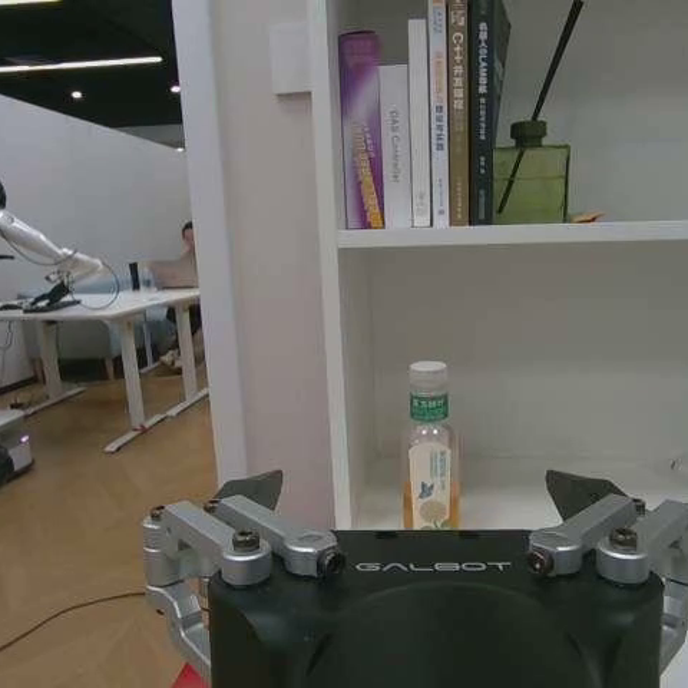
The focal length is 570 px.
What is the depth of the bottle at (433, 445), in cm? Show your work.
Actual size ≈ 5.5 cm
Opposite edges: (406, 445), (457, 445)
Size in pixels = 457 − 406 = 51 px
Distance = focal length × actual size ÷ size in pixels = 570 × 5.5 ÷ 51 = 61.5 cm
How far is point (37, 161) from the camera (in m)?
4.140
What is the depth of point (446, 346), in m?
0.832
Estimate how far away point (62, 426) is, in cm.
331.8
